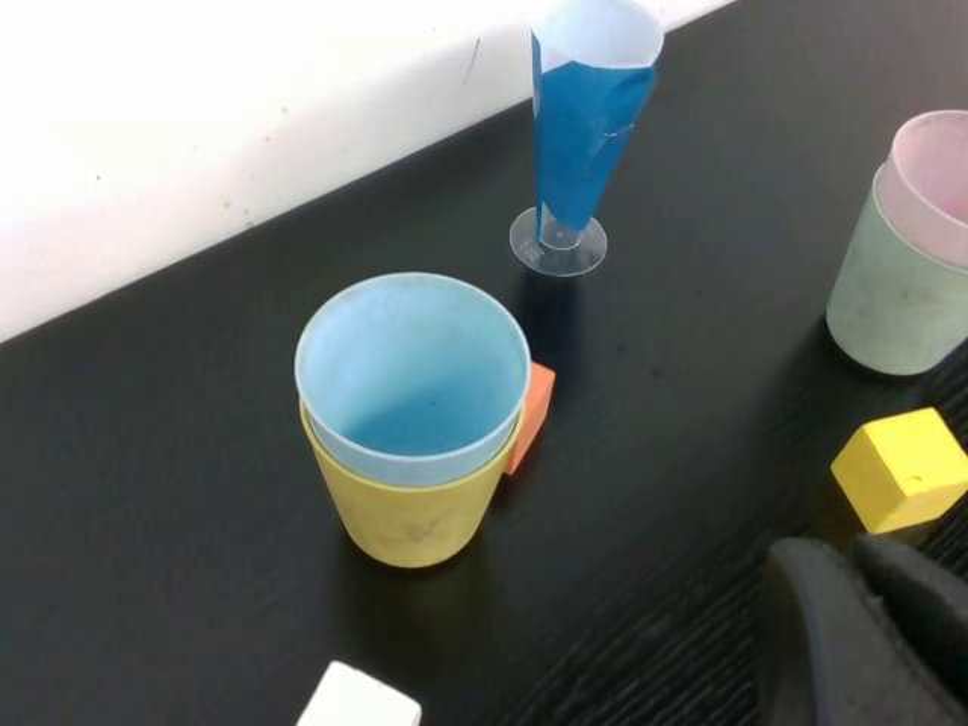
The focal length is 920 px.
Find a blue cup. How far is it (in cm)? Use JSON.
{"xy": [415, 362], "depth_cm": 34.2}
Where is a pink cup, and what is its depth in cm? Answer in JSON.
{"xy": [923, 188], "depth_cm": 41.2}
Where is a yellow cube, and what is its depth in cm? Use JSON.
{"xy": [899, 469], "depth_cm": 37.4}
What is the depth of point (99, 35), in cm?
37.4
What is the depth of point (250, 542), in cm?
38.8
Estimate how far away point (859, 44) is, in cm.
65.4
